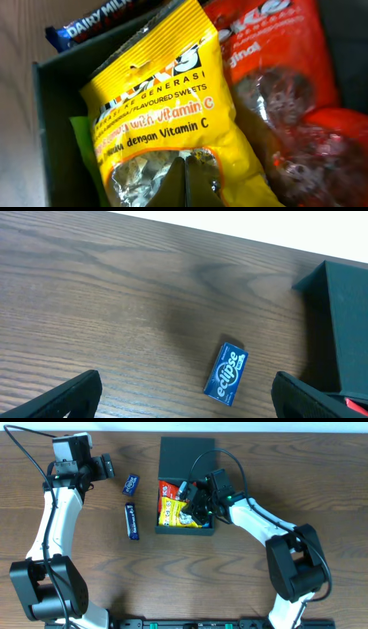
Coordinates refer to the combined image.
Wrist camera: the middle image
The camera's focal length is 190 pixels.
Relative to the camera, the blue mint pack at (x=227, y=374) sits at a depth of 10.0 inches.
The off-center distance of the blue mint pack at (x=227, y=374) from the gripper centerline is 2.3 inches to the right.
